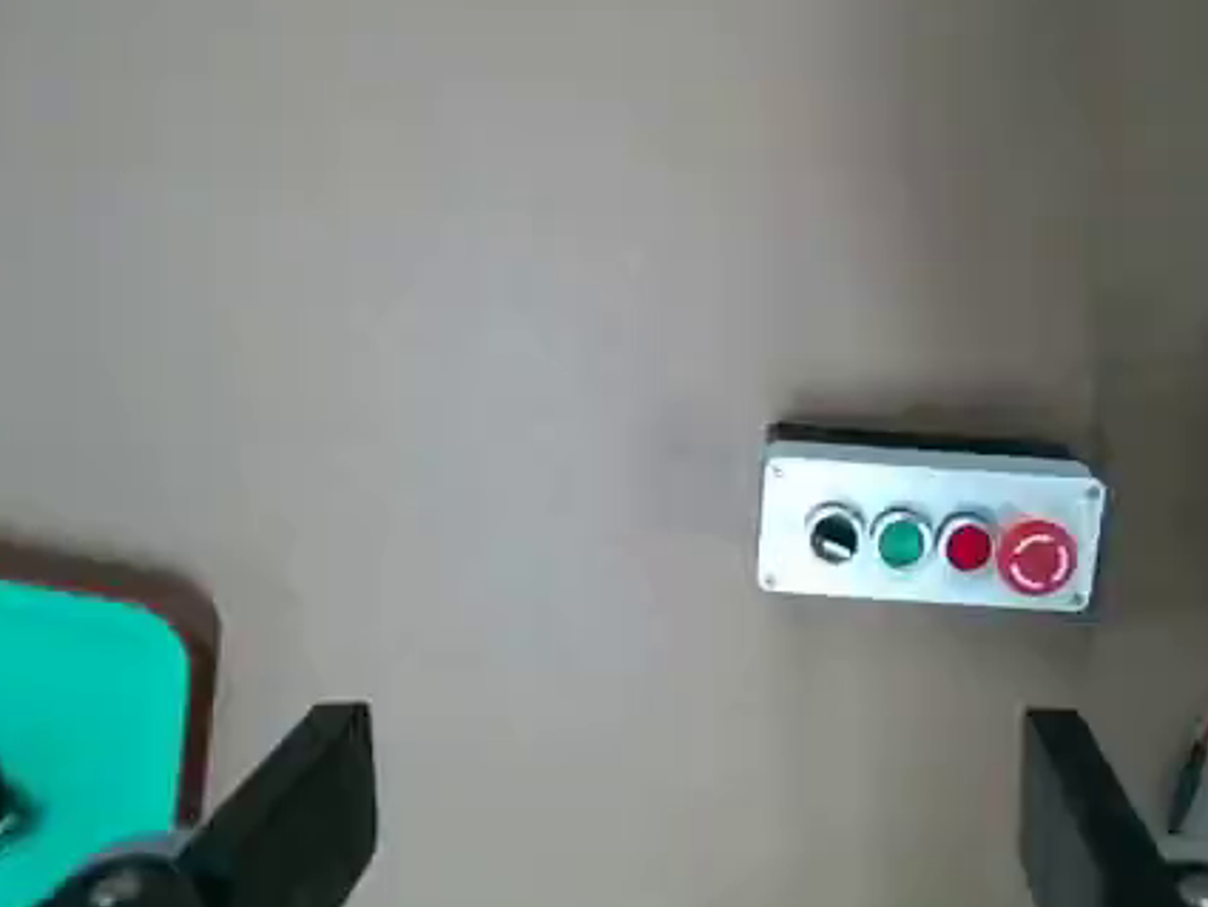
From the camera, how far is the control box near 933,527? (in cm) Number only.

54.9

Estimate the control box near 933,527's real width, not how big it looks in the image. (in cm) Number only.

8.0

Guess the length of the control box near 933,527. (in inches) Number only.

6.7

